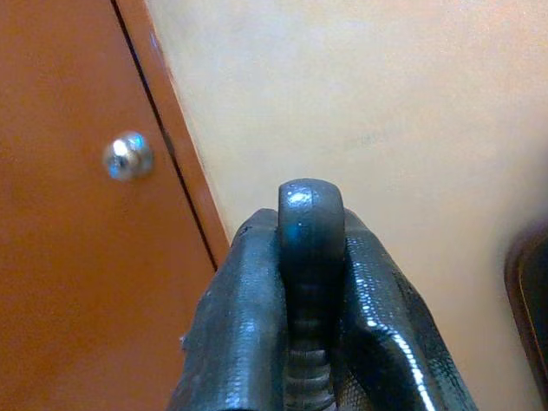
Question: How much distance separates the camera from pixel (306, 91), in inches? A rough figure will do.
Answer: 19 inches

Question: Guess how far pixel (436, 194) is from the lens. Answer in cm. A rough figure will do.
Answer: 53 centimeters

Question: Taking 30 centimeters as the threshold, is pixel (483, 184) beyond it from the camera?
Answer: Yes

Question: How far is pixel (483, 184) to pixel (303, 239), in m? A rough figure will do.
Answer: 0.55 meters

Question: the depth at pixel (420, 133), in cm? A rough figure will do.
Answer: 50 centimeters

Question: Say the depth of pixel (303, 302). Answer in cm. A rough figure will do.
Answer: 7 centimeters

